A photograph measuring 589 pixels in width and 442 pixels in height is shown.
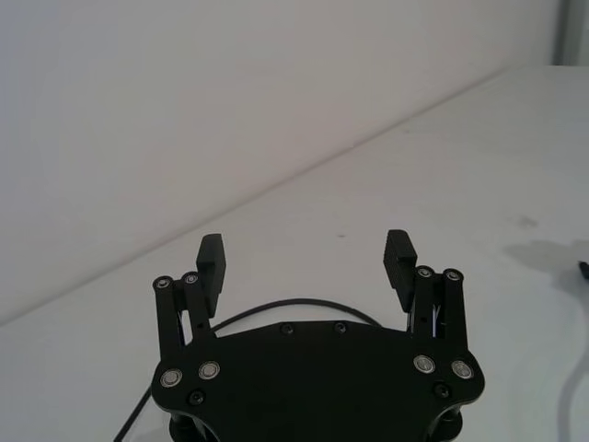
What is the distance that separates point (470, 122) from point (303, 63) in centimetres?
29.7

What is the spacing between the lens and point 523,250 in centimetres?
33.3

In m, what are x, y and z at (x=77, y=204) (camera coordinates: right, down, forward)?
(-0.259, -0.024, 0.429)

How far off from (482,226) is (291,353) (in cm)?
33.5

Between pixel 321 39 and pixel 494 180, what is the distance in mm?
296

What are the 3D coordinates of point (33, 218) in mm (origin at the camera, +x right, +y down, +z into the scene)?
(-299, -7, 411)

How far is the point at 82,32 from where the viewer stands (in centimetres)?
36.1

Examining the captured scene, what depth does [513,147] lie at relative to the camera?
49.2 cm

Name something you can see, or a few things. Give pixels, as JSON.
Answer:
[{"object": "cable", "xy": [294, 302]}]

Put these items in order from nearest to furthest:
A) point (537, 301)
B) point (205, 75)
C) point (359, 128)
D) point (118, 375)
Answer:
point (537, 301), point (118, 375), point (205, 75), point (359, 128)

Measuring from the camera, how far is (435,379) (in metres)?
0.097

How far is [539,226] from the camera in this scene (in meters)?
0.354

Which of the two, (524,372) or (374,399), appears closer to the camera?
(374,399)

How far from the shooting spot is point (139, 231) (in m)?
0.484

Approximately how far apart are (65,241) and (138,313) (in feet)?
0.456

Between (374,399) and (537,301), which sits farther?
(537,301)

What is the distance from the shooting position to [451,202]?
0.424 meters

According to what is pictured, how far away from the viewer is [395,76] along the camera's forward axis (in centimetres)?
59.6
